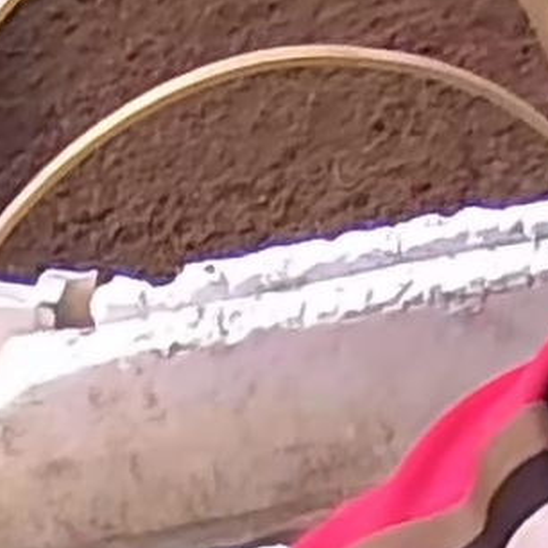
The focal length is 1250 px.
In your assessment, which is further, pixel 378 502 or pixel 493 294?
pixel 493 294

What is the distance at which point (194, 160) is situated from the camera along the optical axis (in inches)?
28.52

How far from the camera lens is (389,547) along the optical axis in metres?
0.272

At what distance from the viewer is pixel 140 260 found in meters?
0.675

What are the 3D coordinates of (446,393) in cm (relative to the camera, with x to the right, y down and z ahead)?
(7.4, 5.1, 53.6)

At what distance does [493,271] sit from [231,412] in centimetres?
12.2

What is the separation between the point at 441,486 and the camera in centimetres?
28.0

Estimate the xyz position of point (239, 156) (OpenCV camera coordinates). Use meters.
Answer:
(-0.020, -0.068, 0.721)

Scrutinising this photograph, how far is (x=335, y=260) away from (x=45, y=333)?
0.124 meters

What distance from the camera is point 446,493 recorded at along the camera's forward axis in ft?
0.912

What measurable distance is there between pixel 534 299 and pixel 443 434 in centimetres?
22.2

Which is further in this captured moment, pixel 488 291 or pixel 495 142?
pixel 495 142

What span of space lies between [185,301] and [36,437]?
0.083 metres

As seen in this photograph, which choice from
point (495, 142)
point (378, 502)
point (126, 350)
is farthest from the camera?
point (495, 142)

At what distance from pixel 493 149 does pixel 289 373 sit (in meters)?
0.222

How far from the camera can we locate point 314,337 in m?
0.499

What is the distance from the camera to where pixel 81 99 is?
82.0cm

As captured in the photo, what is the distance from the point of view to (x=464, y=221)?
1.650 feet

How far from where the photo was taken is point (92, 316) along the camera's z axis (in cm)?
50.8

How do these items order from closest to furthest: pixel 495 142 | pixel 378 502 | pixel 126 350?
1. pixel 378 502
2. pixel 126 350
3. pixel 495 142

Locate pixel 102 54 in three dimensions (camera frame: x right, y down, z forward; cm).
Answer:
(-12.0, -15.4, 87.3)

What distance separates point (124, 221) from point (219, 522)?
205 millimetres
